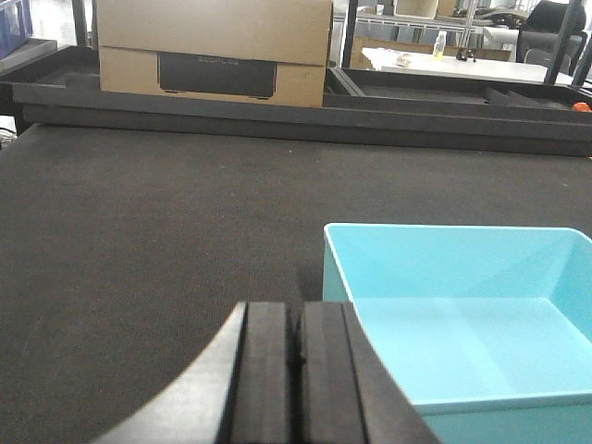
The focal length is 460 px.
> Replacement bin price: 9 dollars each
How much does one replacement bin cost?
9 dollars
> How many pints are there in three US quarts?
There are six pints in three US quarts.
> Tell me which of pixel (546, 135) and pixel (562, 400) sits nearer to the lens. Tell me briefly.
The closer one is pixel (562, 400).
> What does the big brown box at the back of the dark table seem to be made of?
It seems to be made of cardboard.
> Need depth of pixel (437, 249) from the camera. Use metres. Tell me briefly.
It's 0.537 metres away.
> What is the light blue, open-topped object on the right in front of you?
It is an empty tray or bin.
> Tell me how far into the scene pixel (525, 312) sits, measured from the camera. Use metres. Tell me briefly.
Close to 0.559 metres.
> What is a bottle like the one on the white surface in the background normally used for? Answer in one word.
Liquids
